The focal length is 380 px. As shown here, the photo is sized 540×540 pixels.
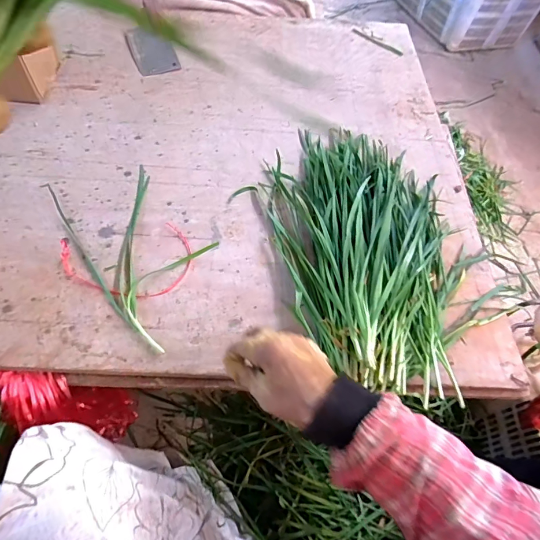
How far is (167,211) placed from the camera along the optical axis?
592 millimetres

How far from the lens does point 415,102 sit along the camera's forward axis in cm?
77.7

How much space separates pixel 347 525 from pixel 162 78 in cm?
87.3

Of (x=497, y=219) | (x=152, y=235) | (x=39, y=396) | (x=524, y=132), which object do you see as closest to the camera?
(x=39, y=396)

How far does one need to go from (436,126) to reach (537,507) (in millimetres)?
663

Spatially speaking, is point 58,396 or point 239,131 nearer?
point 58,396

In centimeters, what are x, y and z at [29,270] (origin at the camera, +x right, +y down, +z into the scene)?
(-32.6, 0.0, 52.0)

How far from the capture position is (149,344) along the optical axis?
468mm

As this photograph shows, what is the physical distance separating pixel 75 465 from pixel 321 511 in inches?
16.70

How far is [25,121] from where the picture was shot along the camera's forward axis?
68.1cm

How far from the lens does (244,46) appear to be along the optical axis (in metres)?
0.875

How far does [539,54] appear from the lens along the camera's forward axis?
1696mm

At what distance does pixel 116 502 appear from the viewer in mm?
347

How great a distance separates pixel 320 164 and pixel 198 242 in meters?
0.247

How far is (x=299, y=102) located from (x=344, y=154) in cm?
19.2

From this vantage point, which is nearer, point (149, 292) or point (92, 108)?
point (149, 292)

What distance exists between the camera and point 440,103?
4.862ft

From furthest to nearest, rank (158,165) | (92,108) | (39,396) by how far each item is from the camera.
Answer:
1. (92,108)
2. (158,165)
3. (39,396)

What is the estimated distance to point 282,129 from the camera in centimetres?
71.7

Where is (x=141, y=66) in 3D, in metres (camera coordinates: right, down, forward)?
(-0.266, -0.421, 0.794)

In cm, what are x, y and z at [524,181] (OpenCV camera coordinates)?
(83.4, -29.1, 125.9)

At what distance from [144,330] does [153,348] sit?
0.026m

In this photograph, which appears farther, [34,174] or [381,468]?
[34,174]
